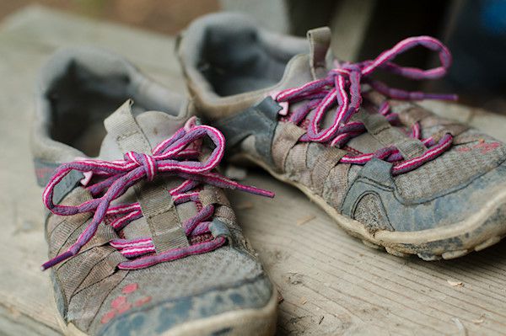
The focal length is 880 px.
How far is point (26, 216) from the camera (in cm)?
45.7
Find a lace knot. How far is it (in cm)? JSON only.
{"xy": [143, 162], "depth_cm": 37.9}
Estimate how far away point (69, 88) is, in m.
0.467
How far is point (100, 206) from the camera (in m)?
0.374
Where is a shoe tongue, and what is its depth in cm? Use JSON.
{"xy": [140, 144], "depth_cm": 39.2}
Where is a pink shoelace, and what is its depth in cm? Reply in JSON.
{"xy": [140, 170], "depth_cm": 37.9}
